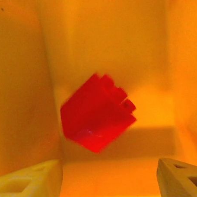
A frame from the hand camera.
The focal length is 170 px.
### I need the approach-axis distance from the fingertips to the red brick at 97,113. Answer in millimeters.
The fingertips would draw level with the red brick at 97,113 after a forward move of 32 millimeters.

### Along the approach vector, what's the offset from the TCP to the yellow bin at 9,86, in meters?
To be level with the yellow bin at 9,86, the gripper must still advance 0.022 meters.

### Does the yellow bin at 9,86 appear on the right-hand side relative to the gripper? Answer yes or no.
No

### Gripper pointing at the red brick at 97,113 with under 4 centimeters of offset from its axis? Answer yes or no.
Yes

